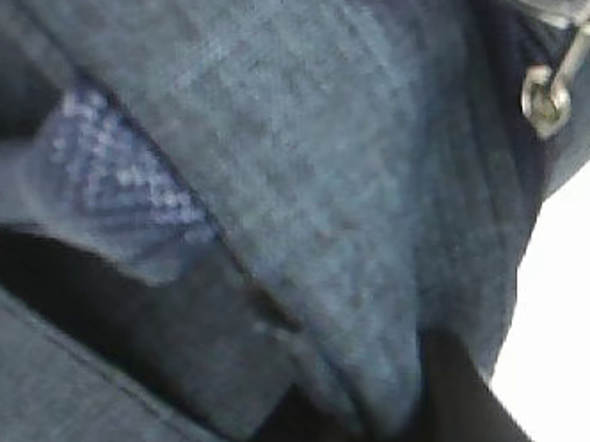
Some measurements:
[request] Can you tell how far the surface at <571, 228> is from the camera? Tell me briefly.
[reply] Approximately 35.8 centimetres.
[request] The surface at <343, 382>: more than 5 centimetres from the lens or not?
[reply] Yes.
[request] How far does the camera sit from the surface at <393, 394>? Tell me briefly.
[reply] Maybe 9.6 centimetres.
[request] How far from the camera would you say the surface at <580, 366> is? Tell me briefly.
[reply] The camera is 34.1 centimetres from the surface at <580, 366>.
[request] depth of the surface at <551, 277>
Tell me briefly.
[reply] It's about 34.8 centimetres away.
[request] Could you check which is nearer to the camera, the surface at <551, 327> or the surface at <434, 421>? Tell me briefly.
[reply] The surface at <434, 421> is the nearer one.
